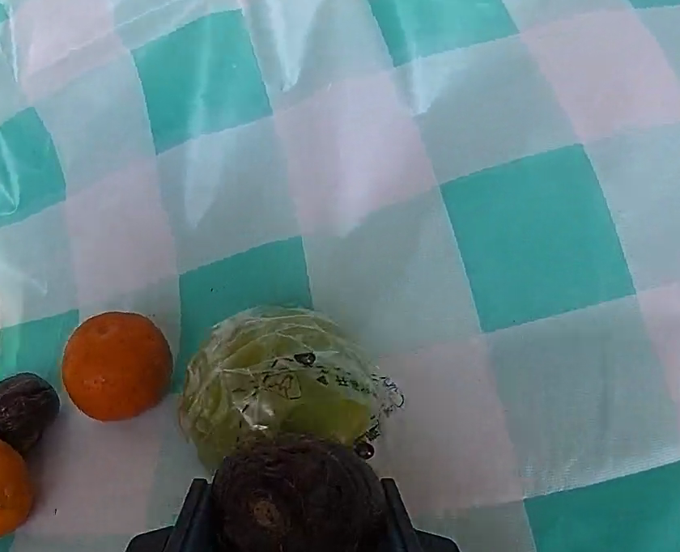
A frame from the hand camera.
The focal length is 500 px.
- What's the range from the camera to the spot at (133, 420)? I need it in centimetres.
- 16.7 centimetres
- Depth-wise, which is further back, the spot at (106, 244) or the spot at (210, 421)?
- the spot at (106, 244)
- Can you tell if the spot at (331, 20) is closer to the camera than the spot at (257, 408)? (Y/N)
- N
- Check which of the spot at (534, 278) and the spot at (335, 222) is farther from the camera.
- the spot at (335, 222)
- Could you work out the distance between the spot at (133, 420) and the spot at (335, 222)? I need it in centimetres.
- 10.8 centimetres
